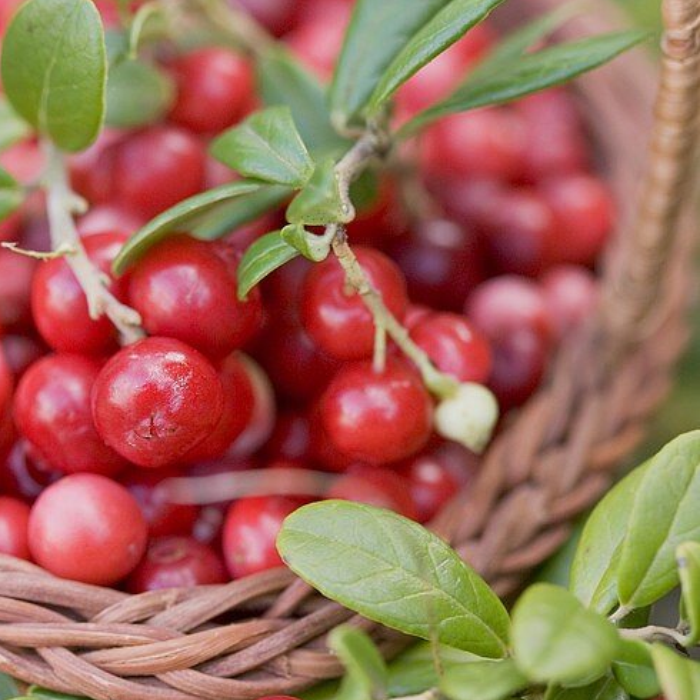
<question>How far would I have to move to get from the berry stem @ (76, 249) to the red lingonberry @ (156, 402) in a straight line (cm)? Just the number.</question>
<answer>1.4</answer>
